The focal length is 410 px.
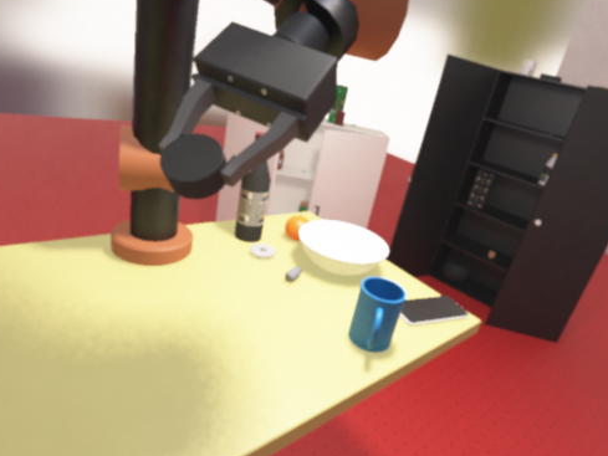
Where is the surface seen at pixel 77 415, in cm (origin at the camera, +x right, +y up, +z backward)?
(-23.9, -20.0, -46.0)

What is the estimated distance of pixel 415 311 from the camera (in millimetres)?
749

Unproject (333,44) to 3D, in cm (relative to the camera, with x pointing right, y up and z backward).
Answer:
(3.1, 18.7, -41.8)

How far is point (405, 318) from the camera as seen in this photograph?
2.364 ft

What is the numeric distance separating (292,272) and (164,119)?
0.336m

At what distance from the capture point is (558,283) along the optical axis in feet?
6.735

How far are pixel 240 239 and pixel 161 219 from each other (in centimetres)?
19.5

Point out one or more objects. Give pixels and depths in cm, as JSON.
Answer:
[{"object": "bowl", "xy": [342, 247], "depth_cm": 93.1}, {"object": "bottle", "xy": [253, 203], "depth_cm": 86.3}, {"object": "cylinder", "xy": [194, 165], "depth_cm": 32.9}, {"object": "phone", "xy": [432, 311], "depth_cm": 75.9}]

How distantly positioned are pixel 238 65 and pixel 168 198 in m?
0.421

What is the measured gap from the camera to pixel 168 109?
2.133 ft

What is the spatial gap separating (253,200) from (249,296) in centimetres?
22.7

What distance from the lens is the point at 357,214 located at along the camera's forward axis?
2156 mm

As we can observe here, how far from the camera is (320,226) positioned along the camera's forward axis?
36.49 inches

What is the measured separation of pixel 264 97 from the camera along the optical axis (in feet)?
1.195

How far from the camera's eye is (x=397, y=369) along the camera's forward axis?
609mm

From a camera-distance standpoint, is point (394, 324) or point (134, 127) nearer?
point (394, 324)

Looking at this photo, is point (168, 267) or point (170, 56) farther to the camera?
point (168, 267)
